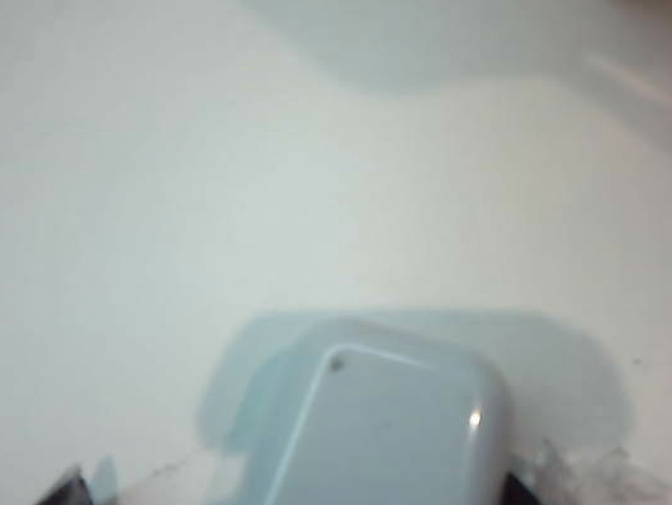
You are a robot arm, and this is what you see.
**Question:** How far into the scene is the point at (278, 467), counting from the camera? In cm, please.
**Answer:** It's roughly 8.6 centimeters from the lens.

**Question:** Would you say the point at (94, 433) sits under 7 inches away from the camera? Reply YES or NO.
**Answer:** YES.

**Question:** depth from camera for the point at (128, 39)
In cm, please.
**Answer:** Maybe 15.4 centimeters.

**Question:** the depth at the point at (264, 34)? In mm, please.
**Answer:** About 153 millimeters.

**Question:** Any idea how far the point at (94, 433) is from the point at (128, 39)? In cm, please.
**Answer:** roughly 10.0 centimeters

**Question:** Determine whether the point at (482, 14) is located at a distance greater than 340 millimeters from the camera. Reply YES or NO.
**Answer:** NO.

